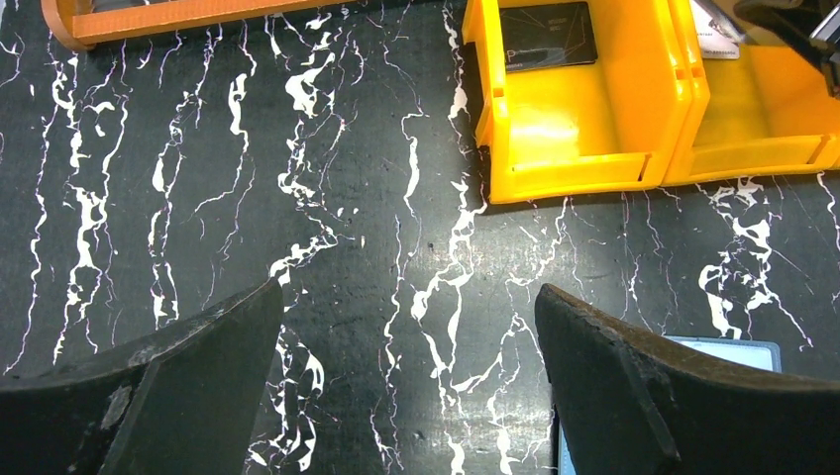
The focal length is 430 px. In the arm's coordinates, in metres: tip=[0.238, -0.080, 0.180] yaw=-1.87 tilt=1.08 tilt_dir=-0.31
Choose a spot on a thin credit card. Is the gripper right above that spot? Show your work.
Thin credit card: at (751, 353)
Spot straight below the gripper: (407, 311)
Gap right in the picture ≈ 0.242 m
Gap up in the picture ≈ -0.031 m
Picture right, in the arm's axes = (cos(yaw), sin(yaw)) = (cos(-1.87), sin(-1.87)) = (-0.295, -0.956)
Picture up, in the arm's axes = (-sin(yaw), cos(yaw)) = (0.956, -0.295)
Move = gap right · picture right + gap up · picture up = 0.242 · (-0.295, -0.956) + (-0.031) · (0.956, -0.295) = (-0.101, -0.222) m
Target = tip + move = (0.238, -0.080) + (-0.101, -0.222) = (0.137, -0.302) m
Distance to move = √((-0.101)² + (-0.222)²) = 0.244 m
Lined up (within 0.02 m)? 0.244 ≥ 0.02, so no
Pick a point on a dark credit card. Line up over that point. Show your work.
Dark credit card: at (547, 30)
Spot straight below the gripper: (407, 311)
Gap right in the picture ≈ 0.114 m
Gap up in the picture ≈ 0.225 m
Picture right, in the arm's axes = (cos(yaw), sin(yaw)) = (cos(-1.87), sin(-1.87)) = (-0.295, -0.956)
Picture up, in the arm's axes = (-sin(yaw), cos(yaw)) = (0.956, -0.295)
Move = gap right · picture right + gap up · picture up = 0.114 · (-0.295, -0.956) + 0.225 · (0.956, -0.295) = (0.181, -0.175) m
Target = tip + move = (0.238, -0.080) + (0.181, -0.175) = (0.419, -0.255) m
Distance to move = √(0.181² + (-0.175)²) = 0.252 m
Lined up before moving (within 0.02 m)? 0.252 ≥ 0.02, so no
